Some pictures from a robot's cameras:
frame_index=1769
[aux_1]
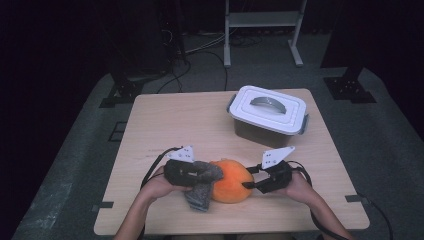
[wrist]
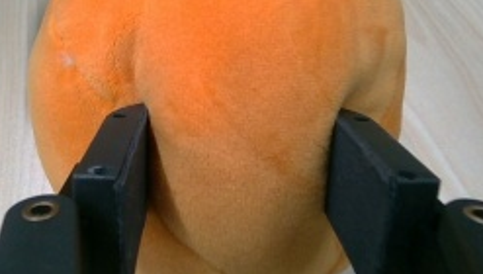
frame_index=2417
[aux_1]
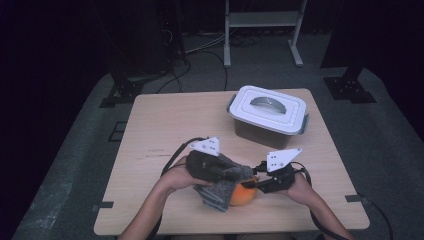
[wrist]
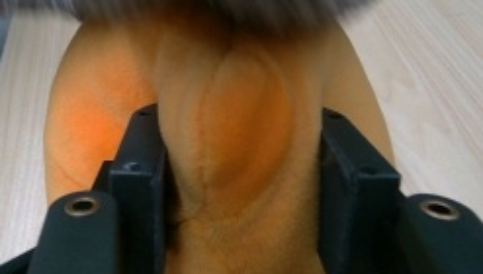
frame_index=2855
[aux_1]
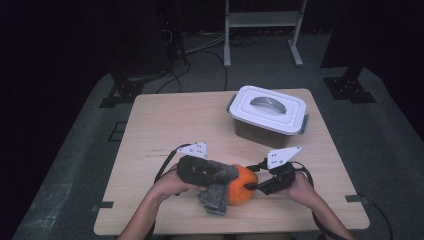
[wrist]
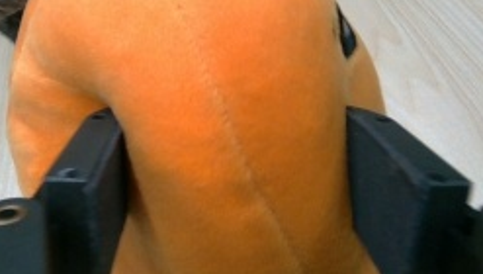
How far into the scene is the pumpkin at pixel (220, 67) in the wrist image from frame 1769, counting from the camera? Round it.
About 9 cm.
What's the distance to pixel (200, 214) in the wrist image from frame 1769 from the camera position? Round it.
About 9 cm.
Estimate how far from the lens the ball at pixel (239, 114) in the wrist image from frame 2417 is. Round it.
About 8 cm.
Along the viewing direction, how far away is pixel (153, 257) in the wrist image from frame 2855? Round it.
About 9 cm.
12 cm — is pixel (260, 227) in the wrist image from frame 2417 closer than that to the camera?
Yes.
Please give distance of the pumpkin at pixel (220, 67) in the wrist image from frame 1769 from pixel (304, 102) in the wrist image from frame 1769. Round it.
About 2 cm.
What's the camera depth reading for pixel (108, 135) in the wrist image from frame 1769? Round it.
About 8 cm.
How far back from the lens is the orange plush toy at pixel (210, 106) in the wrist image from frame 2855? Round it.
About 8 cm.
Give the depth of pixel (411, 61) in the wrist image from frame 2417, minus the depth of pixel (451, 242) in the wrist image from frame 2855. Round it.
22 cm.
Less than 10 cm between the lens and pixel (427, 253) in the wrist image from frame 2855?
Yes.
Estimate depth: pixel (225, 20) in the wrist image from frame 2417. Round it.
About 8 cm.
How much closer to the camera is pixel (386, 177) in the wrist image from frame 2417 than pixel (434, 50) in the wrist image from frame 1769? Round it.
15 cm.
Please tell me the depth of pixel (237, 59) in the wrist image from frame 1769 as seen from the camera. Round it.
About 9 cm.
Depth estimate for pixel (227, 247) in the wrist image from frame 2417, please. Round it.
About 9 cm.
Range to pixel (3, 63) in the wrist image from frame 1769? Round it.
About 21 cm.
